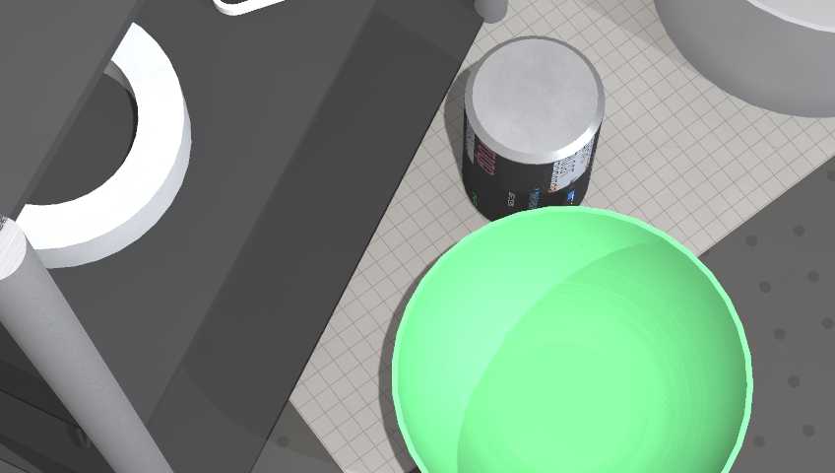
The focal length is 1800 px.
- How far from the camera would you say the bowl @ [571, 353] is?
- That's 1008 millimeters.
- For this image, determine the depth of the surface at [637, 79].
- The camera is 1070 millimeters from the surface at [637, 79].
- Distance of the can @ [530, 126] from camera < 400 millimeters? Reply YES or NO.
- NO.
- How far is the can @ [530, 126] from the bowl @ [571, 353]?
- Straight line: 143 millimeters.
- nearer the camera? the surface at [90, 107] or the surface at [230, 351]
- The surface at [90, 107] is in front.
